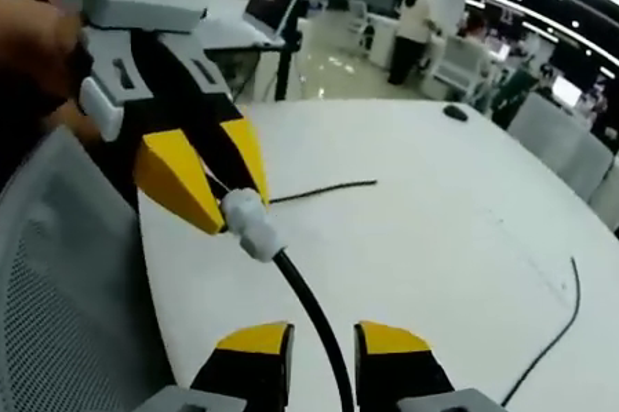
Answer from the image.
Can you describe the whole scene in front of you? A gripper with yellow and black fingers is at the upper left, holding a grey fitting with a black cable running through it, and another pair of yellow-tipped fingers is at the bottom edge. Below them is a white table with thin black cable pieces and a small dark object near its far edge. Behind it is an office with chairs, screens and people.
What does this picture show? It shows yellow-tipped grippers at a white table in an office, with a grey fitting on a black cable held at one of them.
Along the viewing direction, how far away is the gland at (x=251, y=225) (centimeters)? roughly 11.8 cm
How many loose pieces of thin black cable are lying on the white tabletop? Two pieces
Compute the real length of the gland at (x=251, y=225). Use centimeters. roughly 3.4 cm
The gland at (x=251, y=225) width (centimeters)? roughly 1.7 cm
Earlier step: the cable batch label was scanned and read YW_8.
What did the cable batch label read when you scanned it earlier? The cable batch label read YW_8.
